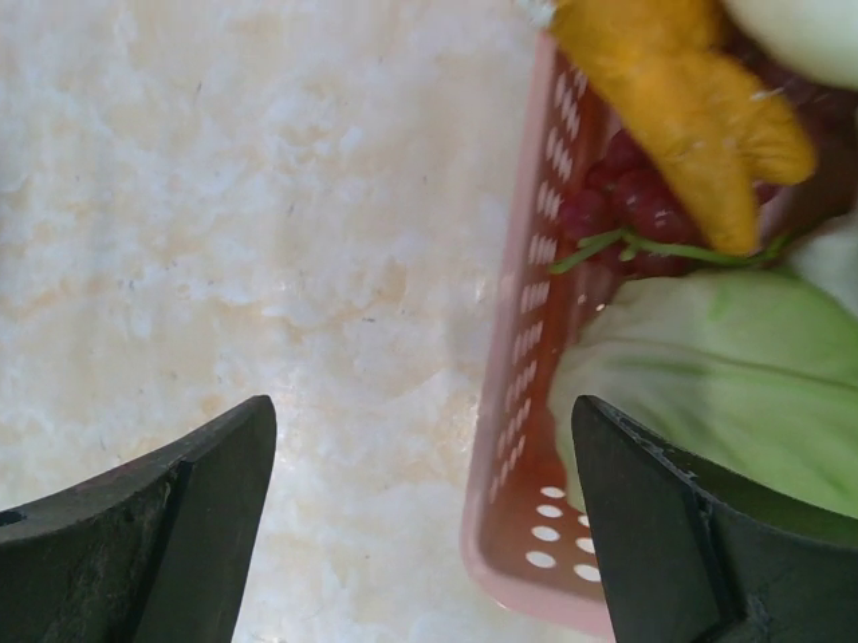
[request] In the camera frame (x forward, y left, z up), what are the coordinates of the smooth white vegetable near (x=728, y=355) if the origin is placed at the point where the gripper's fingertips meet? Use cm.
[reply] -0.5, -7.6, 1.3
